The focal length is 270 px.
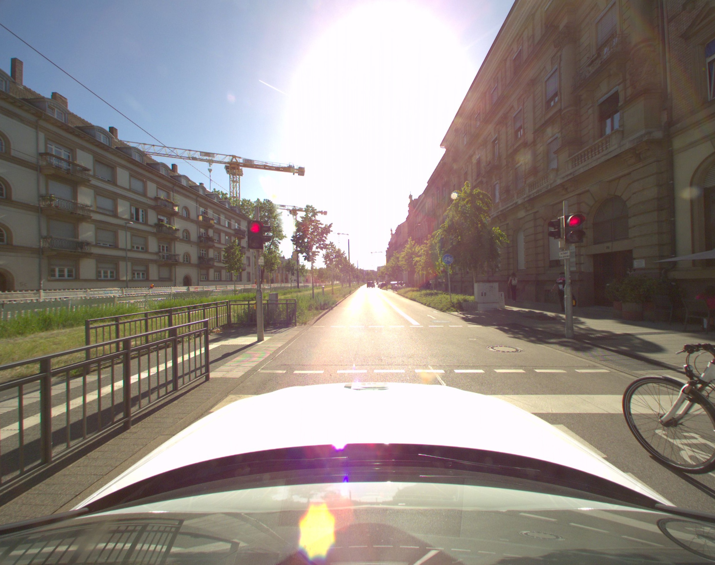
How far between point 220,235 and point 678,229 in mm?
51113

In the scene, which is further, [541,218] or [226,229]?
[226,229]

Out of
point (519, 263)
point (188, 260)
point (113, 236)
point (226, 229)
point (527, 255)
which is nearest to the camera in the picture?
point (527, 255)

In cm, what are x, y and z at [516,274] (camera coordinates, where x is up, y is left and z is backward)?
(43, -996, -1727)

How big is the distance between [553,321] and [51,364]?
13716 millimetres

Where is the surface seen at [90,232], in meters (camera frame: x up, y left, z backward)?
(4.33, 24.76, -24.34)

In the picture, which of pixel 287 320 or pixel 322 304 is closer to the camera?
pixel 287 320

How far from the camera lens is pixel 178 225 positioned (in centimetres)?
3567

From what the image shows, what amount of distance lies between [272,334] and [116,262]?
29.0 m

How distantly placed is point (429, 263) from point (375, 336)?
20.1 m

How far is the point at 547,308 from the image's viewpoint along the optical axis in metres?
13.3

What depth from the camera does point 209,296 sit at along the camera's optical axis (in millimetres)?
23709

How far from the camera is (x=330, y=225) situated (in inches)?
669

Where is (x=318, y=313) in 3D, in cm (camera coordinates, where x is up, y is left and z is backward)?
(-151, 208, -1268)

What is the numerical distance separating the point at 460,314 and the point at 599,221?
25.0ft

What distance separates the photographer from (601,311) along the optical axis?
437 inches

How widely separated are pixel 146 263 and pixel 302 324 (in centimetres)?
3036

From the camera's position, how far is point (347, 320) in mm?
10883

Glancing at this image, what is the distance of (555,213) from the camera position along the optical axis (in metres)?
14.9

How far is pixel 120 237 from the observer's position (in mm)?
27268

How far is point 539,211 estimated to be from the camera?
16047 mm

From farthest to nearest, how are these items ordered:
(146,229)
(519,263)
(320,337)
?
(146,229), (519,263), (320,337)

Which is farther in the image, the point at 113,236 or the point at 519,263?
the point at 113,236
